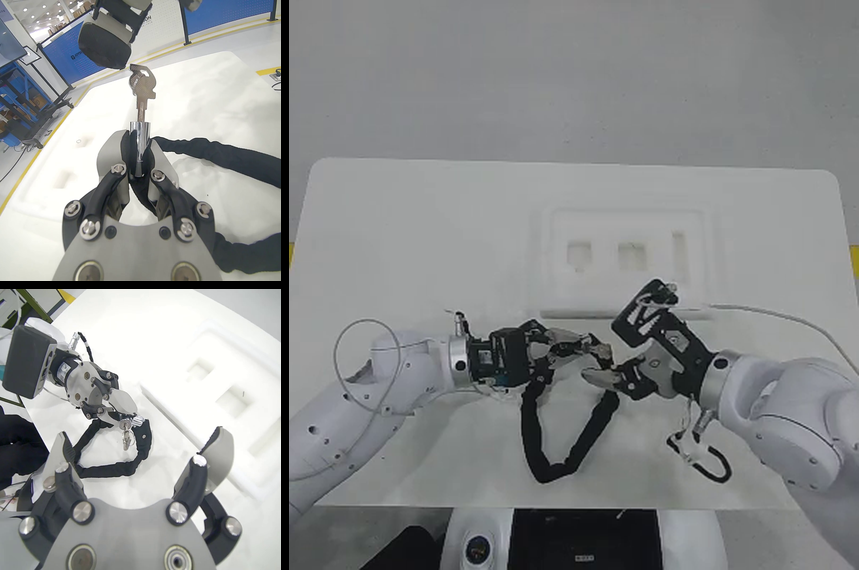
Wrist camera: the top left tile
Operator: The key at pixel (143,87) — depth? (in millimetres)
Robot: That's 110 millimetres.
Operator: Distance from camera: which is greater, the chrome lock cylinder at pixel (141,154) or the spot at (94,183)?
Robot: The spot at (94,183), it's more distant.
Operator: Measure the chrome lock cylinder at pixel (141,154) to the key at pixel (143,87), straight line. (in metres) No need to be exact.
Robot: I get 0.06 metres.
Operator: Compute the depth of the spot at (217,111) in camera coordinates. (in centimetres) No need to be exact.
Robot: 26 centimetres.
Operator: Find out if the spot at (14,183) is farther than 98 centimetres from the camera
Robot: Yes.
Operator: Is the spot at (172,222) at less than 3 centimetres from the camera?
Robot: No.
